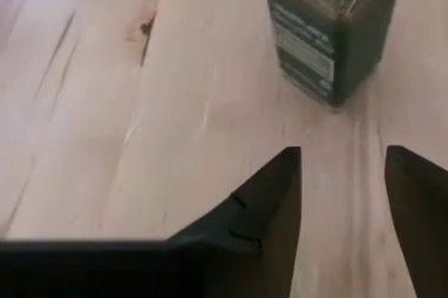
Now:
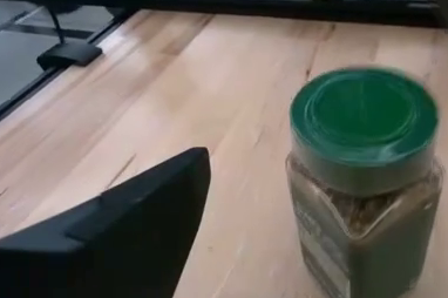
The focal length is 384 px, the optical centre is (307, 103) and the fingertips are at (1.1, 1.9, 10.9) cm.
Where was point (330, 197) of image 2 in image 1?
out of view
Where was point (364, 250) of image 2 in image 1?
[347, 26]
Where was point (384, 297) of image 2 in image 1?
[358, 74]
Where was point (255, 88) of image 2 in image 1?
out of view
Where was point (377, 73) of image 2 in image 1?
out of view
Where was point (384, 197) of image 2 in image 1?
out of view
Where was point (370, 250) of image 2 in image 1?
[351, 26]
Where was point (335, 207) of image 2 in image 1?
out of view
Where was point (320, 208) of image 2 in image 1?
out of view
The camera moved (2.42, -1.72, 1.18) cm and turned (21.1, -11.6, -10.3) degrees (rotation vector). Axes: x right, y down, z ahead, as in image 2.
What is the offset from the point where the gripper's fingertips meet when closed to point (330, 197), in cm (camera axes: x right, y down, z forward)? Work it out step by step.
In image 1: out of view, so can't triangulate
Depth by eye ≈ 11.4 cm
Right of the camera = (x - centre x) · depth / focal length = (330 - 307) · 11.4 / 384 = 0.7 cm
Down from the camera = (y - centre y) · depth / focal length = (197 - 103) · 11.4 / 384 = 2.8 cm
From the fingertips = (right, down, depth) - fingertips = (0.7, 2.8, 11.4) - (1.1, 1.9, 10.9) = (-0.4, 0.9, 0.5) cm
Between the fingers? maybe
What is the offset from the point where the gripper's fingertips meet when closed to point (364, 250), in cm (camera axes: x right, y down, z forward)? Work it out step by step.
In image 1: (347, 26)
Lens distortion: small
With the camera's turn undone = (347, 26) rotated by (-21.1, 11.6, 10.3) degrees = (430, 185)
Parallax in x = 430 - 364 = 66 px
Pixels from centre = 430 - 307 = 123 px
Depth = (focal length · move right - pixels from centre · move ahead) / parallax = (384 · 2.42 - 123 · 1.18) / 66 = (929.28 - 145.14) / 66 = 784.14 / 66 = 11.9 cm
Right of the camera = (x - centre x) · depth / focal length = (364 - 307) · 11.9 / 384 = 1.8 cm
Down from the camera = (y - centre y) · depth / focal length = (250 - 103) · 11.9 / 384 = 4.6 cm
From the fingertips = (right, down, depth) - fingertips = (1.8, 4.6, 11.9) - (1.1, 1.9, 10.9) = (0.7, 2.7, 1.0) cm
Between the fingers? no
